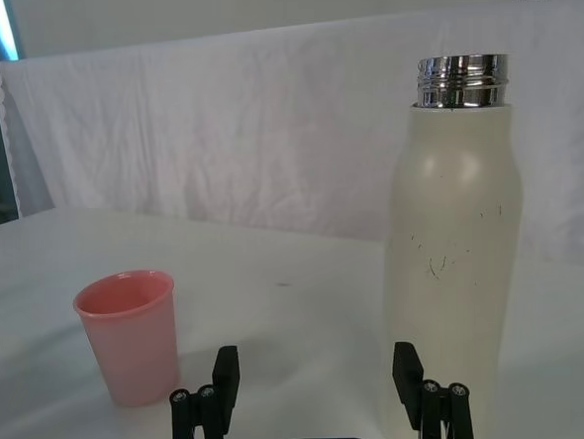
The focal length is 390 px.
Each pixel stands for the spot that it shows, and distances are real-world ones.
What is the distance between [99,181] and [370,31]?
62.3 centimetres

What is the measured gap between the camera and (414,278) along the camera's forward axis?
0.588 ft

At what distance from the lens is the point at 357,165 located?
0.588 meters

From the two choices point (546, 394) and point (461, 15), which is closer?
point (546, 394)

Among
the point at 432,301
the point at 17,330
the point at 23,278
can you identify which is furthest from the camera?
the point at 23,278

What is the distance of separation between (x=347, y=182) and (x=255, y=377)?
365 millimetres

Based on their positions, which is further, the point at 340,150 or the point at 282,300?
the point at 340,150

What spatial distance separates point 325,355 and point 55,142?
2.662 ft

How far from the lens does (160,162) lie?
0.750 metres

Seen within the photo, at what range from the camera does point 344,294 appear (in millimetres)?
421

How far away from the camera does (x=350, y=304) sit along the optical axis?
400 mm

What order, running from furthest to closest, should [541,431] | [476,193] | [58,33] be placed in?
[58,33], [541,431], [476,193]

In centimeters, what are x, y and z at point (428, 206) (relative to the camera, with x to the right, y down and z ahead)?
(5.8, -0.5, 16.6)

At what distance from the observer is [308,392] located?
28.7cm

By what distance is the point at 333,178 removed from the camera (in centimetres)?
61.1

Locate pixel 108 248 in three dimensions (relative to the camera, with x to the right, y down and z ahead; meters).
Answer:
(-0.283, 0.044, 0.604)

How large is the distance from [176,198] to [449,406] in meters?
0.690

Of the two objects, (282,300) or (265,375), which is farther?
(282,300)

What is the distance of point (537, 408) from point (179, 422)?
0.248m

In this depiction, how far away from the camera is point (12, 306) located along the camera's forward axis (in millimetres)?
450

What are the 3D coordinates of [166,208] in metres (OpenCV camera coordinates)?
(-0.247, -0.021, 0.777)

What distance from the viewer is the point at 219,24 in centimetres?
86.8

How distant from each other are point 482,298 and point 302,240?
42.2cm
